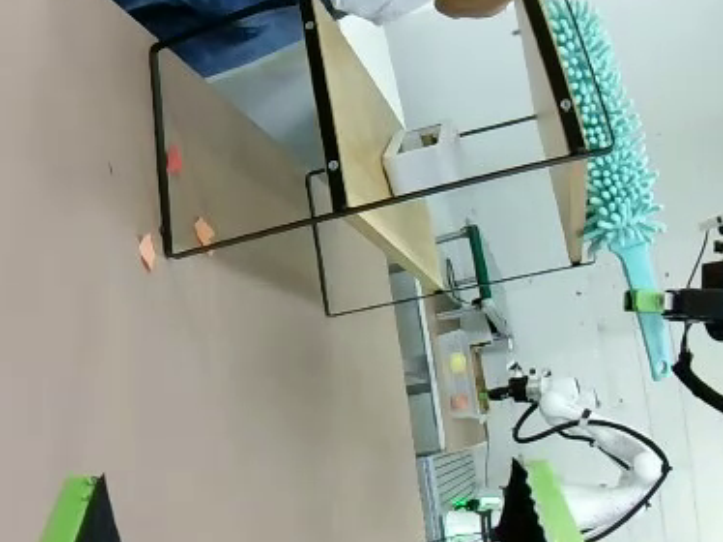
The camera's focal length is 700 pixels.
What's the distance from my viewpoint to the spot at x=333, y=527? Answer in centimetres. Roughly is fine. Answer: 80cm
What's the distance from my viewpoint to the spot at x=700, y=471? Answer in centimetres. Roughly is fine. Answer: 293cm
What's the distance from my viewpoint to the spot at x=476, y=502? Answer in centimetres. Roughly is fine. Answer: 244cm
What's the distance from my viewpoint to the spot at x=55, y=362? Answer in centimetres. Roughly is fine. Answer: 40cm
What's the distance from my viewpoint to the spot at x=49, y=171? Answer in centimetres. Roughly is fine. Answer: 43cm
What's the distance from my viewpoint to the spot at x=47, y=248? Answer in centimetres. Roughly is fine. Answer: 42cm
